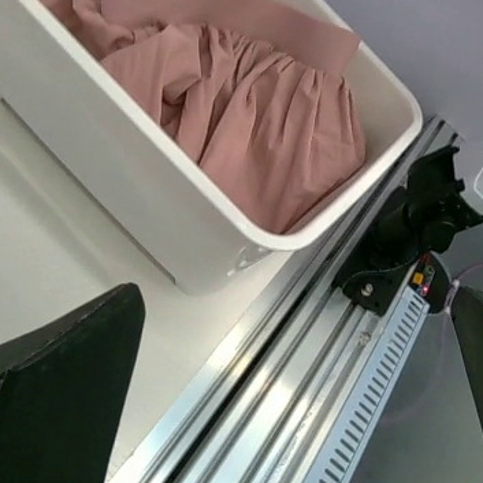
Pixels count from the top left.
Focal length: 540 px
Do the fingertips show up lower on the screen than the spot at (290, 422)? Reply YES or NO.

NO

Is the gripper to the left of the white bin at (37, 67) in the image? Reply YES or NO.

NO

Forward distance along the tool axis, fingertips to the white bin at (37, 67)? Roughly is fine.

about 27 cm

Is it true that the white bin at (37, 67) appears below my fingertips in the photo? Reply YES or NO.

NO

